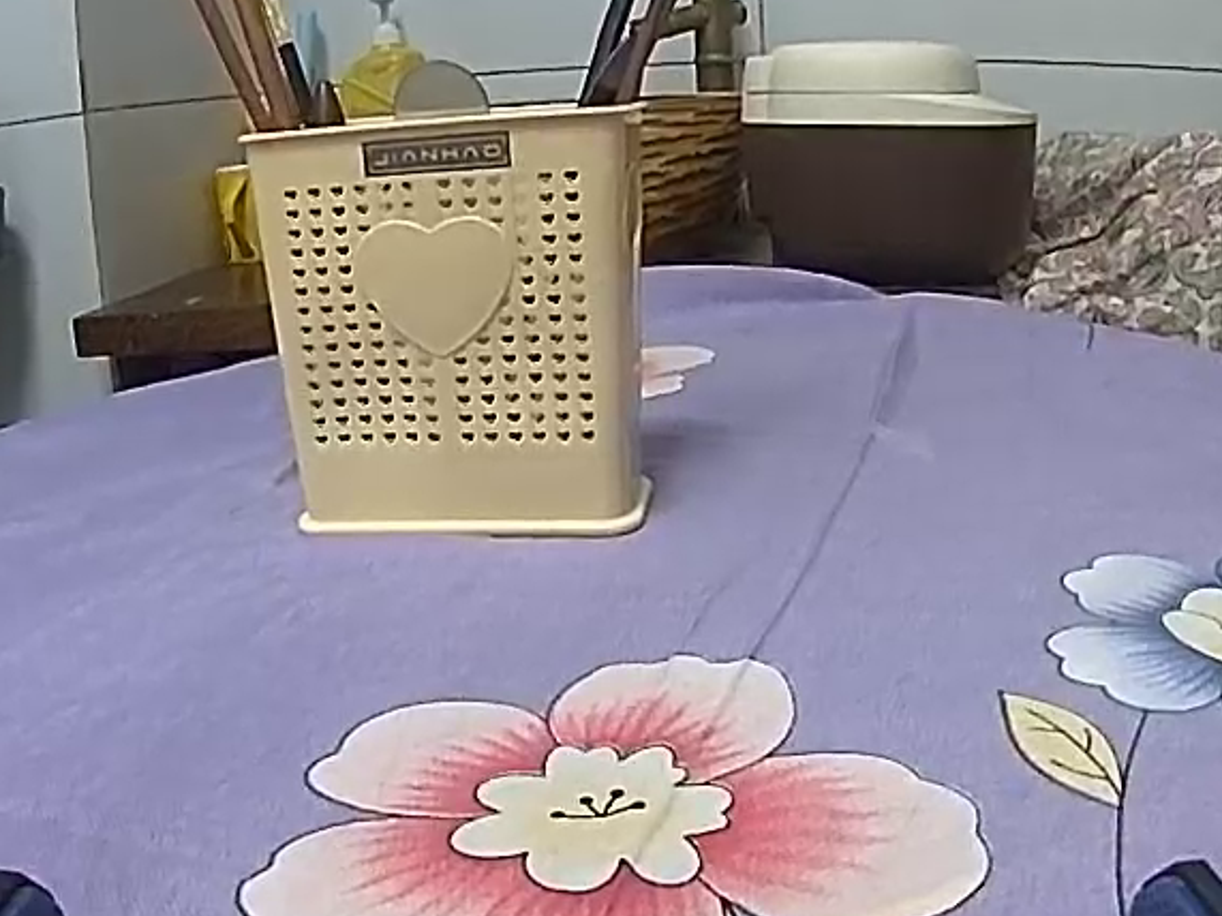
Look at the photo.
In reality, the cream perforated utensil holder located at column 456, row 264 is 133 mm wide.
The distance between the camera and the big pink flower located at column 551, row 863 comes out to 287 mm.
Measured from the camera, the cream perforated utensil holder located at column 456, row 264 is 458 mm away.
